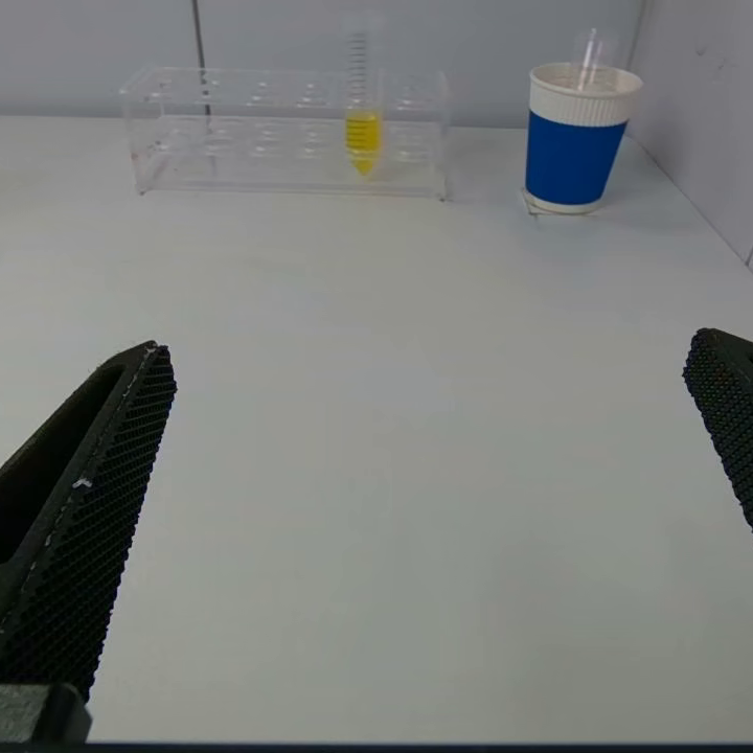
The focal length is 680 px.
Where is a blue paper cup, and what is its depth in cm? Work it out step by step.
Pixel: (578, 118)
Edge pixels: (571, 213), (585, 91)
Size in pixels = √((585 − 571)² + (213 − 91)²) = 123 px
Real size ≈ 8.6 cm
Distance from the camera = focal length × real size ÷ size in pixels = 680 × 8.6 ÷ 123 = 47.5 cm
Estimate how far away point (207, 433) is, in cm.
31.0
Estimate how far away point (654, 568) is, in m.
0.257
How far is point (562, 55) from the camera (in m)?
0.639
